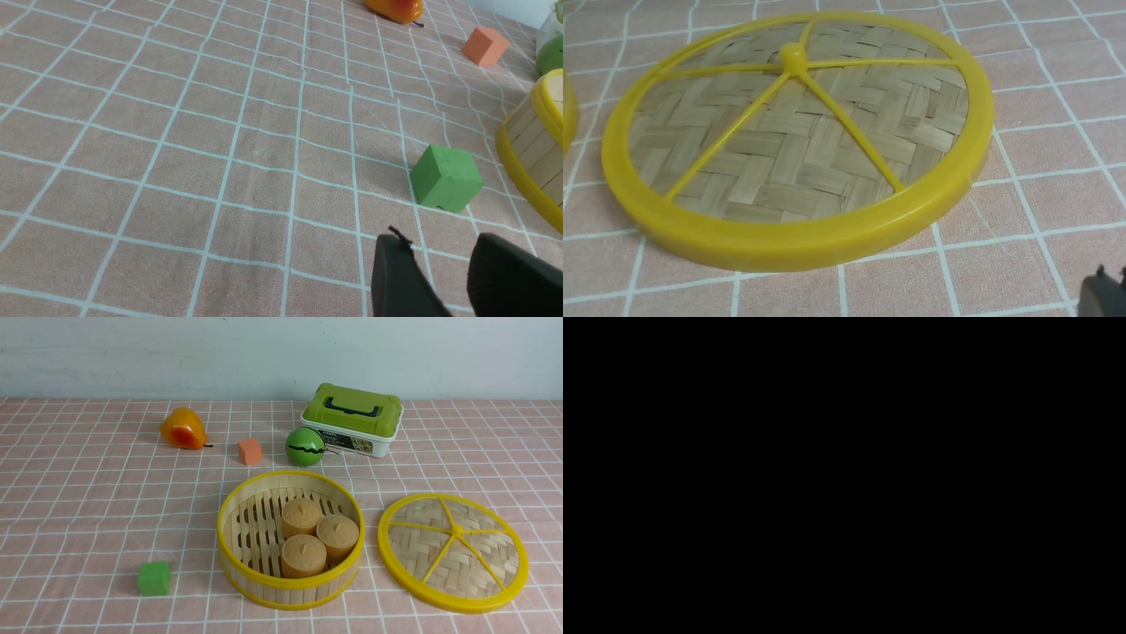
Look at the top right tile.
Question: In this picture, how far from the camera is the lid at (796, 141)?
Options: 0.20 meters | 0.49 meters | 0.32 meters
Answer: 0.32 meters

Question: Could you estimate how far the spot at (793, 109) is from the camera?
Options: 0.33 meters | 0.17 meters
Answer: 0.33 meters

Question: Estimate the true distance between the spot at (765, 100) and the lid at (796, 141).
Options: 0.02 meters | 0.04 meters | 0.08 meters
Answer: 0.04 meters

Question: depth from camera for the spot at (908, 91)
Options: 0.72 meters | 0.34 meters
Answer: 0.34 meters

